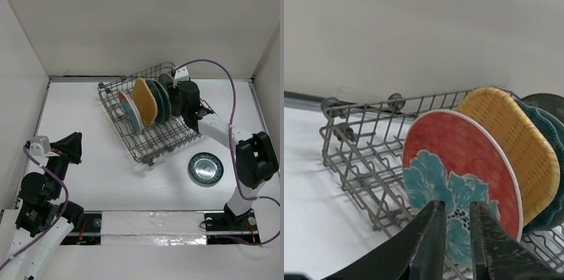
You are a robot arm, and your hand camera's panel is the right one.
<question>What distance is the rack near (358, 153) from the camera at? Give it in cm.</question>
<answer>The rack near (358, 153) has a depth from the camera of 59.5 cm.</answer>
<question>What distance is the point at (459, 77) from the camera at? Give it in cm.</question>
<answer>The point at (459, 77) has a depth from the camera of 79.3 cm.</answer>
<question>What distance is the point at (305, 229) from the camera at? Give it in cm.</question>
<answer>The point at (305, 229) has a depth from the camera of 52.0 cm.</answer>
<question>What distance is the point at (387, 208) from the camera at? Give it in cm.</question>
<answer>The point at (387, 208) has a depth from the camera of 58.6 cm.</answer>
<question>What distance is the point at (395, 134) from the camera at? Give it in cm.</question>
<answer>The point at (395, 134) has a depth from the camera of 73.6 cm.</answer>
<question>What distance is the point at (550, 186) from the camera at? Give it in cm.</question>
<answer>The point at (550, 186) has a depth from the camera of 48.1 cm.</answer>
